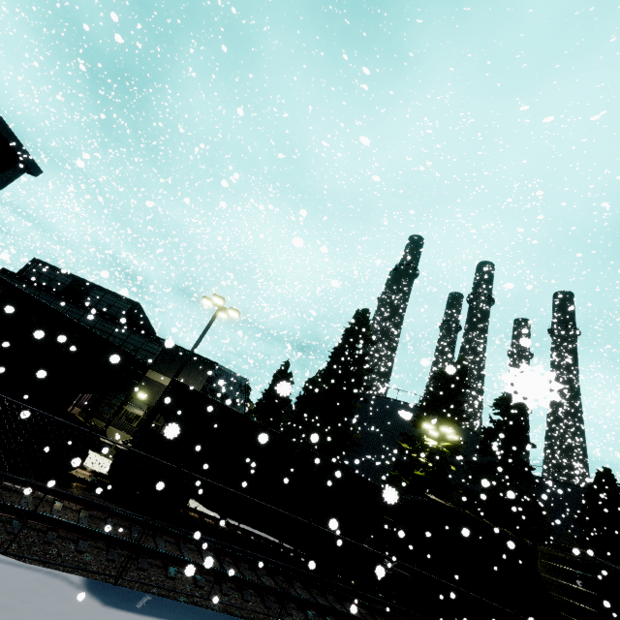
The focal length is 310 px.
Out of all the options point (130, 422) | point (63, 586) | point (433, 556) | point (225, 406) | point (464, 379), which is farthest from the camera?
point (464, 379)

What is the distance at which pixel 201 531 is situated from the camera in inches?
465

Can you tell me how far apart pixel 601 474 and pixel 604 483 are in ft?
2.87

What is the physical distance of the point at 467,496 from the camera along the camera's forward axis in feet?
78.8

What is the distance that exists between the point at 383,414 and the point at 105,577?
87.5 ft

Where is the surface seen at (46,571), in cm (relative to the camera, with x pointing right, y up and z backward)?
(-465, -462, -548)

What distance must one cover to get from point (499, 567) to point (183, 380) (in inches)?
796

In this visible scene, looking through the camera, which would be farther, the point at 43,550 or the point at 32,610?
the point at 43,550

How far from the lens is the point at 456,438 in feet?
70.2

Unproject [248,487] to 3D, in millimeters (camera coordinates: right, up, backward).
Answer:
(-2494, -7208, -12570)

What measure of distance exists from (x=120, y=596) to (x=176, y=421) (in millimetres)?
6071

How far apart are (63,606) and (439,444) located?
21.0 meters

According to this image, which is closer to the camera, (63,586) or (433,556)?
(63,586)

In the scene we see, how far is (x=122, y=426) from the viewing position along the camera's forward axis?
19.4 m

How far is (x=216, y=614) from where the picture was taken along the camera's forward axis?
738cm

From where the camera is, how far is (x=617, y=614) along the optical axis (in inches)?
443

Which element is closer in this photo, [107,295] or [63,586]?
[63,586]

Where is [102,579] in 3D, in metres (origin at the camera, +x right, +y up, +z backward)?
(-4.00, -5.19, -5.96)

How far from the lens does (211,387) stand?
23.1m

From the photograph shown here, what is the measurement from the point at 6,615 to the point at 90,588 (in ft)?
5.19

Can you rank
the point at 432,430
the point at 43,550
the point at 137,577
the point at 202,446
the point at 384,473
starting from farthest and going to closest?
the point at 384,473, the point at 432,430, the point at 202,446, the point at 137,577, the point at 43,550

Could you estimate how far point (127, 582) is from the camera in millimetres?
6238

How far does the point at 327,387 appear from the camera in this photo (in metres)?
27.4
